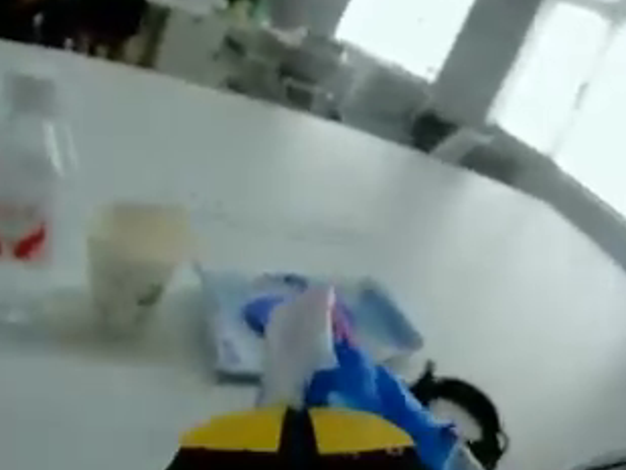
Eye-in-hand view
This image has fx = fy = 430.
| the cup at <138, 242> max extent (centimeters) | 9.0 |
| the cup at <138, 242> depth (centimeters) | 28.3 |
